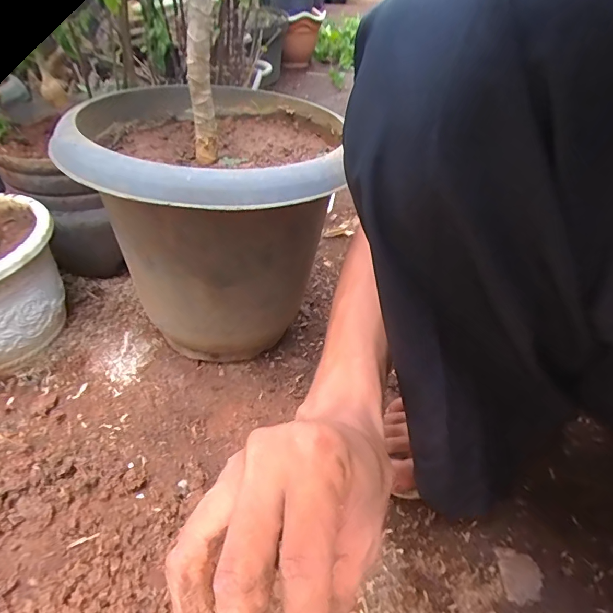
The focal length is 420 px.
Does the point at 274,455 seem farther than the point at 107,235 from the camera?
No

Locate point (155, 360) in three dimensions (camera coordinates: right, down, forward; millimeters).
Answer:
(-178, 64, 491)

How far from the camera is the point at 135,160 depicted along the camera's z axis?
296 millimetres

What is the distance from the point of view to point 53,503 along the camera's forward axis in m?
0.381

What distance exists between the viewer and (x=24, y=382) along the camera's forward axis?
0.470 metres

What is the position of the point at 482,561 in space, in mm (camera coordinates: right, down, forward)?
(148, 215, 351)

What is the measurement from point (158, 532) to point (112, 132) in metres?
0.388

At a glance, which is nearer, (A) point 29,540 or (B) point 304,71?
(A) point 29,540

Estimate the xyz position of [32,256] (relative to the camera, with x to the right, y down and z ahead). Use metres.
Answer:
(-0.278, -0.051, 0.422)

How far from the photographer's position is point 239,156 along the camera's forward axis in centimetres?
43.9

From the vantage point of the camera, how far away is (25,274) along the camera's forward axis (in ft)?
1.374

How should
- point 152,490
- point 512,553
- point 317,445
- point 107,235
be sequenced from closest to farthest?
point 317,445
point 512,553
point 152,490
point 107,235

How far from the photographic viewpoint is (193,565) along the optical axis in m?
0.138

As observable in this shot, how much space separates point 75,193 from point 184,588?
1.587ft

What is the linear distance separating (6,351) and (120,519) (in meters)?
0.227

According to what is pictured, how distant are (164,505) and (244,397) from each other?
5.20 inches

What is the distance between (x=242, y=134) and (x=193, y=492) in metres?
0.386

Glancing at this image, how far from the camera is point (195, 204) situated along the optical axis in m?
0.295

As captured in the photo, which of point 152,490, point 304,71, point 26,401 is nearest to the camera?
point 152,490

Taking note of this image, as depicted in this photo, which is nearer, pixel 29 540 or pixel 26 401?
pixel 29 540

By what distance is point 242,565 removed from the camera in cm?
13.4

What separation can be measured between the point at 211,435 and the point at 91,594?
6.32 inches

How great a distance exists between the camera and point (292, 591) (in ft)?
0.435
